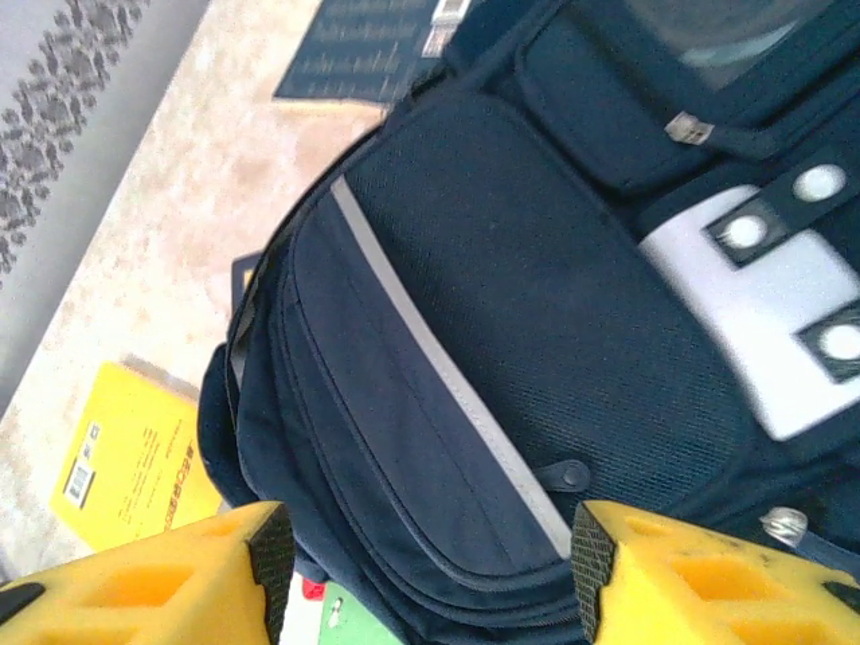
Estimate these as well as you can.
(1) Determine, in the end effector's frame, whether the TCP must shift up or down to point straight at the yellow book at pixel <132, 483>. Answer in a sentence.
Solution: You'd move down.
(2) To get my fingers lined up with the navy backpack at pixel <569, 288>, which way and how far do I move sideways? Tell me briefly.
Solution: Something like 0.062 m to the right.
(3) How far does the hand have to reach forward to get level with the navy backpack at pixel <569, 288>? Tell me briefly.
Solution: 0.151 m in the pointing direction.
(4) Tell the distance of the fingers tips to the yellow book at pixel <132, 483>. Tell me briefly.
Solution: 0.422 m in a straight line.
